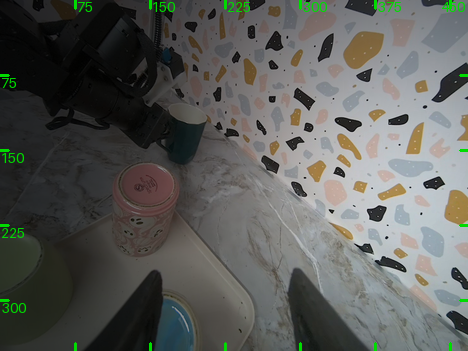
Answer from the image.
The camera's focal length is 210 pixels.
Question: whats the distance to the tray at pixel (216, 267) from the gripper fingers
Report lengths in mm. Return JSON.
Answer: {"value_mm": 290}

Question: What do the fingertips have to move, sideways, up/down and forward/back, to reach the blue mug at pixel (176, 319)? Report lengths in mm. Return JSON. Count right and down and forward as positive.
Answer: {"right_mm": -44, "down_mm": 125, "forward_mm": 52}

